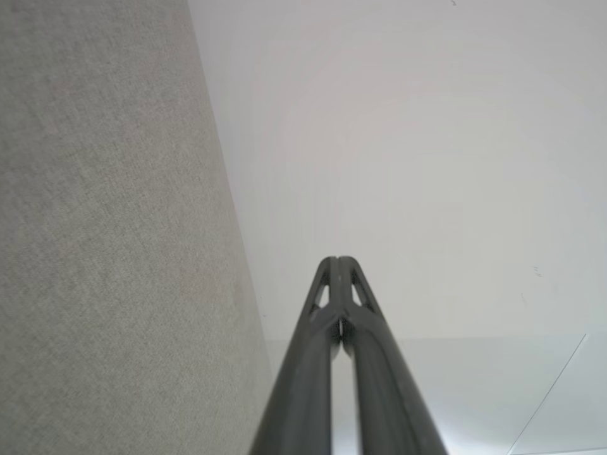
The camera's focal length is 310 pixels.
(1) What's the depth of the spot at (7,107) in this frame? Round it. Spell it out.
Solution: fourteen centimetres
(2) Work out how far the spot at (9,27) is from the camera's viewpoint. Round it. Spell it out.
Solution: fourteen centimetres
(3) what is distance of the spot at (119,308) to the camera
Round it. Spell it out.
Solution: twenty centimetres
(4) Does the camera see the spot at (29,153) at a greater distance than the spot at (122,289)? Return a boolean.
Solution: false
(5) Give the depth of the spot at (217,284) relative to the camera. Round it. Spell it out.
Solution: thirty-four centimetres
